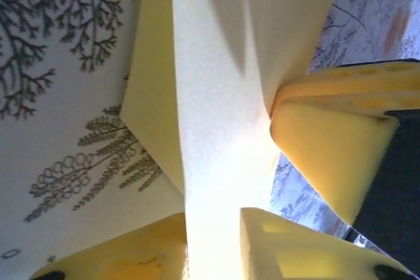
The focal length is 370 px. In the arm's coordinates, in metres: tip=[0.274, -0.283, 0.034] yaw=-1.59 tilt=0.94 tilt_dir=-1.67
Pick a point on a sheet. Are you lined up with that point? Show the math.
Sheet: at (238, 5)
Where the gripper would land if lowered vertically: (166, 197)
Gap right in the image: about 0.031 m
Gap up in the image: about 0.047 m
Image right, in the arm's axes = (cos(yaw), sin(yaw)) = (cos(-1.59), sin(-1.59)) = (-0.019, -1.000)
Image up, in the arm's axes = (-sin(yaw), cos(yaw)) = (1.000, -0.019)
Move = gap right * image right + gap up * image up = 0.031 * (-0.019, -1.000) + 0.047 * (1.000, -0.019) = (0.046, -0.032) m
New position = tip + move = (0.274, -0.283) + (0.046, -0.032) = (0.320, -0.315) m
Distance to move = sqrt(0.046^2 + (-0.032)^2) = 0.056 m
Lined up (within 0.02 m)? 0.056 >= 0.02, so no
